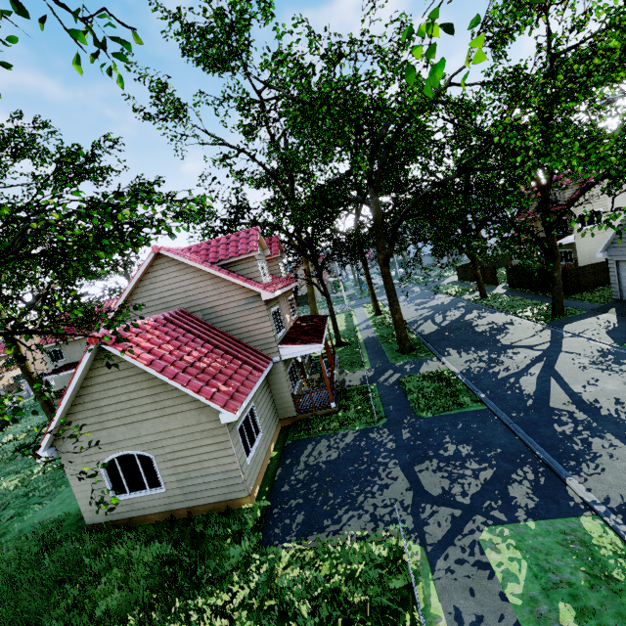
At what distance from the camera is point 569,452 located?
9.21 meters

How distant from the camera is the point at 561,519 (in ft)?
23.9

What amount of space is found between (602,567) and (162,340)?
497 inches

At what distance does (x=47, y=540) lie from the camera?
11.1m

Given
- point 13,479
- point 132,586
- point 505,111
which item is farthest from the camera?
point 13,479

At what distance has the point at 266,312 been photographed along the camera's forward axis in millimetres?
14227

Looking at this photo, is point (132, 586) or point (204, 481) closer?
point (132, 586)

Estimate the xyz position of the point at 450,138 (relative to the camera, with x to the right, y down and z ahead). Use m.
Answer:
(7.35, -9.33, 16.73)

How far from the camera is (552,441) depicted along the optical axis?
9.82m

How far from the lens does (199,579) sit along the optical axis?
7781mm

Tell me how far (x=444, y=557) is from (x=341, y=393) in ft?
31.9

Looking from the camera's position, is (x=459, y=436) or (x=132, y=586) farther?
(x=459, y=436)

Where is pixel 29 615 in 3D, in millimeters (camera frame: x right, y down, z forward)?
(-7336, 7843, 8109)

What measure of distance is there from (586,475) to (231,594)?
9.62m

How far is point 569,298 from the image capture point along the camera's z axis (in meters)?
23.0

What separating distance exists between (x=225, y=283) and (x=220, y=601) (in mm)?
10743

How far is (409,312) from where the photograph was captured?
33406mm

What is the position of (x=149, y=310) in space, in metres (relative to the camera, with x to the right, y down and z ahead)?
(-7.68, -0.11, 14.67)

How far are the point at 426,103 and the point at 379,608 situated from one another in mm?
20298

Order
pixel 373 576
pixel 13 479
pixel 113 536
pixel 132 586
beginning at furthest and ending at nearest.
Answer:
pixel 13 479, pixel 113 536, pixel 132 586, pixel 373 576

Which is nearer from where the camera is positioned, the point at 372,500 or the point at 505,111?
the point at 372,500

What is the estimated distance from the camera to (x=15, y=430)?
26.7 metres

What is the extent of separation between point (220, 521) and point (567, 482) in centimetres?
976
